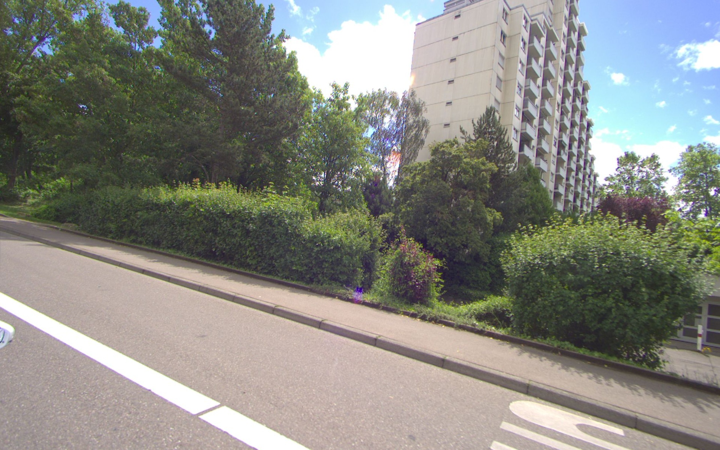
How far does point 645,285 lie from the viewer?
217 inches

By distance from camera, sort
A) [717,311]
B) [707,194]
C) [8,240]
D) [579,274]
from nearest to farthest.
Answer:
1. [579,274]
2. [8,240]
3. [717,311]
4. [707,194]

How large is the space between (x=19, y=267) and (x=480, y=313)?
918 cm

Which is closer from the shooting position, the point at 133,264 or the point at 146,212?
the point at 133,264

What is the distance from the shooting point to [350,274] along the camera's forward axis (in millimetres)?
8878

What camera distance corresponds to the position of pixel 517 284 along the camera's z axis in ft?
21.8

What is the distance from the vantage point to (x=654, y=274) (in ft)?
17.9

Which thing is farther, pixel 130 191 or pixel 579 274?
pixel 130 191

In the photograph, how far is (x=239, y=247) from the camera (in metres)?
10.0

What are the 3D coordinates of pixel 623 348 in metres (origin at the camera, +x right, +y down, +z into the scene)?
(4.85, 2.02, 6.85)

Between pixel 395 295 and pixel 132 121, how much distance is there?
44.9 ft

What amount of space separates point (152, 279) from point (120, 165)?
1017 centimetres

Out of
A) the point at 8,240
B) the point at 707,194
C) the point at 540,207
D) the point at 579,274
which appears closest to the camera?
the point at 579,274

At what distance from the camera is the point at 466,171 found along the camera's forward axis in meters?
23.5

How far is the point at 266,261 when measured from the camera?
31.5 ft

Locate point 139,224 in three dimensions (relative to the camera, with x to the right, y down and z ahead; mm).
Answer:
(-7441, -338, 12377)

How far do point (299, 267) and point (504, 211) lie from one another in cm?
2416

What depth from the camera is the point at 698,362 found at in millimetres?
14992

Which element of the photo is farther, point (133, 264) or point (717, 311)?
point (717, 311)

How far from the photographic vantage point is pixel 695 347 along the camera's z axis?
17836mm

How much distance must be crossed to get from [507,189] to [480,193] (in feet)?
9.44

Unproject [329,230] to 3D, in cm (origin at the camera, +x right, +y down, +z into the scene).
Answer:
(-77, -10, 894)

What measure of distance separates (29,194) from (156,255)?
84.2 ft
